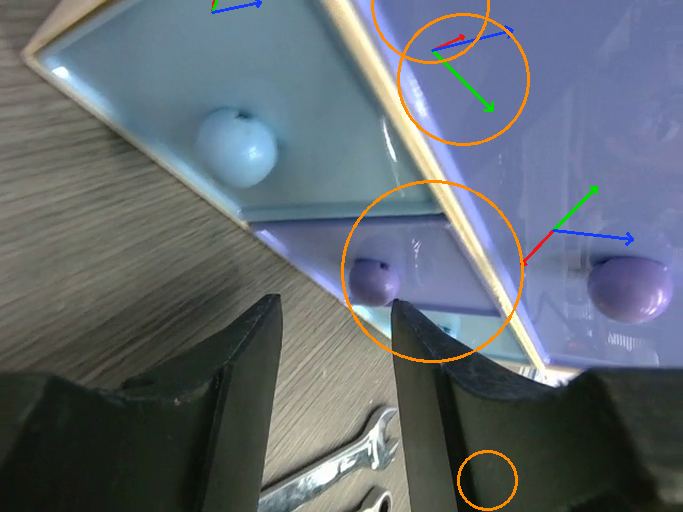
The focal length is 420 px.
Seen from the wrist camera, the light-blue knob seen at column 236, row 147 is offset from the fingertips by 0.8 inches to the left.
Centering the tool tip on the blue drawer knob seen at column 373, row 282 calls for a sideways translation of 0.5 inches to the right.
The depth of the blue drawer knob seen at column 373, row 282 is 5.9 inches.
